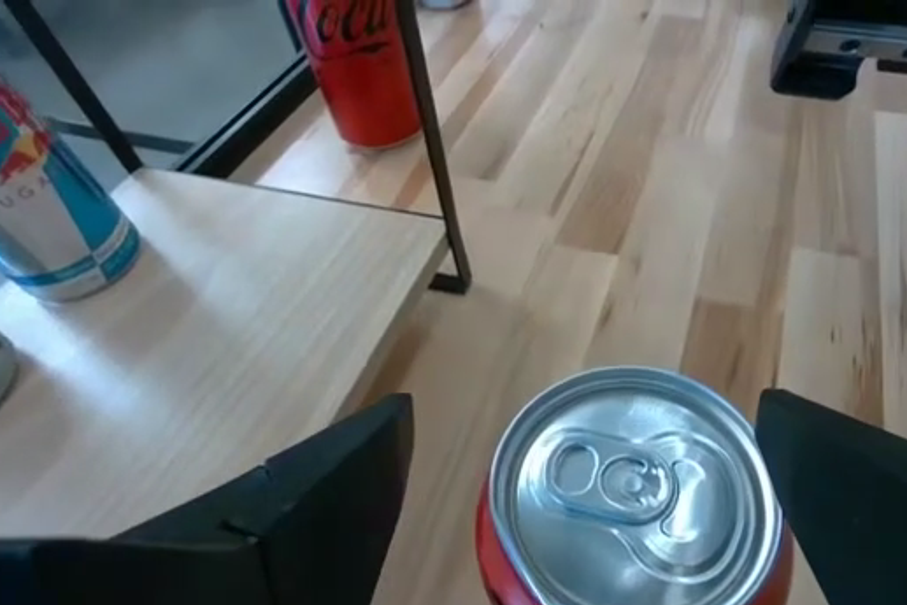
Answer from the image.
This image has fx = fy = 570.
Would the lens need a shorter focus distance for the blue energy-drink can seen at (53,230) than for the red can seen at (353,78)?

yes

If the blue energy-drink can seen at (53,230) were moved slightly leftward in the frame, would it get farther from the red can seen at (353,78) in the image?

yes

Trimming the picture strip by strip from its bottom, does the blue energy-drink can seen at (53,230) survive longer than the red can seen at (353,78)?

no

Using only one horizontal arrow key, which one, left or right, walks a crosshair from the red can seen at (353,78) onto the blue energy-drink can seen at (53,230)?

left

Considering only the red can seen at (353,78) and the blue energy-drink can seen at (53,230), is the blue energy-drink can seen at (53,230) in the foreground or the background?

the foreground

